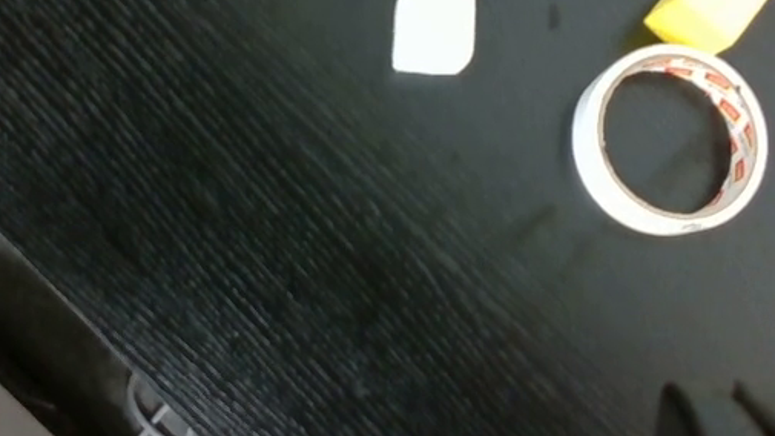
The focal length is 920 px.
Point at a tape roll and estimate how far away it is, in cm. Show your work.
Pixel: (669, 137)
Edge pixels: (573, 140), (766, 140)
Apparent span = 766 - 573 = 193 px
Actual span ≈ 9.5 cm
Depth = focal length × actual span / apparent span = 920 × 9.5 / 193 = 45.3 cm
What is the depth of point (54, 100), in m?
0.418
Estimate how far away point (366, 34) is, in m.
0.449
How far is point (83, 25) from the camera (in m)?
0.425
